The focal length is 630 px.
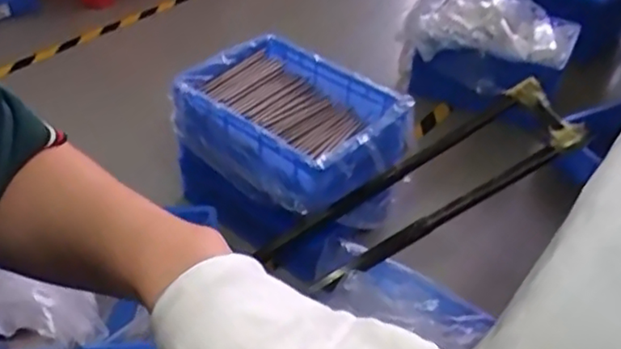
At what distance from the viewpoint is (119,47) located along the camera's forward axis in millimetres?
1925

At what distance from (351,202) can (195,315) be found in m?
0.880

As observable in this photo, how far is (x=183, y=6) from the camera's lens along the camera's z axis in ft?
6.467

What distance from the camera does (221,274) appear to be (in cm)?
28.4

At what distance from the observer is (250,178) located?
116.5 cm

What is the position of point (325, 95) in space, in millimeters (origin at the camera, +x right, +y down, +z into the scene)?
(31, -164, 1306)

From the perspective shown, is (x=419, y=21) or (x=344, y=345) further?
(x=419, y=21)

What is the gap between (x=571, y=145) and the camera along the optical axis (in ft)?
3.015

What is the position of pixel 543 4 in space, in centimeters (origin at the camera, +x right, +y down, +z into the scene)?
(56.6, -41.3, 152.2)

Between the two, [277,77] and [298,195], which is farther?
[277,77]

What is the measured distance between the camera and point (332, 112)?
1.291 metres

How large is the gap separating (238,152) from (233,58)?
0.230 metres

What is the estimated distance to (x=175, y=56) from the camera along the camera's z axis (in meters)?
1.931

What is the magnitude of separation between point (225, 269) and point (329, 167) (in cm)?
81.8

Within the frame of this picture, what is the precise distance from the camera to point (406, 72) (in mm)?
1702

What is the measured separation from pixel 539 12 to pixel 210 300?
1458mm

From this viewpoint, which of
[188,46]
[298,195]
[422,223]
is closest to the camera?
[422,223]

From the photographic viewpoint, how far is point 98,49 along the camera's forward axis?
6.309ft

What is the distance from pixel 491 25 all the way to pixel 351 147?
25.92 inches

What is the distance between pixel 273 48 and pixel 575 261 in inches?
41.78

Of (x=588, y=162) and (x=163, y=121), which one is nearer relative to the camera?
(x=588, y=162)

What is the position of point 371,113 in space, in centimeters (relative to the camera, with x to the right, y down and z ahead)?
(12.4, -12.4, 127.6)

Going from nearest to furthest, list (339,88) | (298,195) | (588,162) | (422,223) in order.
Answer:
1. (422,223)
2. (298,195)
3. (339,88)
4. (588,162)
